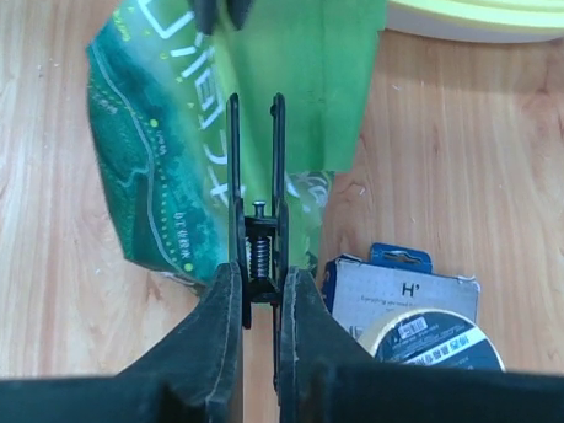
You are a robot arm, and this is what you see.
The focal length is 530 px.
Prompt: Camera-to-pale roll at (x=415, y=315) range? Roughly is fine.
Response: ~36 centimetres.

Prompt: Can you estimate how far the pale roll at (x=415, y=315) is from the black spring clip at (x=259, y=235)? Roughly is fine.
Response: ~24 centimetres.

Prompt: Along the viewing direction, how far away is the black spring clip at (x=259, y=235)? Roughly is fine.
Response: ~15 centimetres.

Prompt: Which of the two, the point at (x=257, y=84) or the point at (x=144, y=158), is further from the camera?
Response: The point at (x=144, y=158).

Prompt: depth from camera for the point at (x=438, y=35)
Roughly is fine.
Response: ~45 centimetres.

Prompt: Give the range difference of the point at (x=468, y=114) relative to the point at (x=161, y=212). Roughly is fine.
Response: ~17 centimetres.

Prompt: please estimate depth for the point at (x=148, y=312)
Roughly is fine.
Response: ~40 centimetres.

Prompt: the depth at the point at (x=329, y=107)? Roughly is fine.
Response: ~28 centimetres.

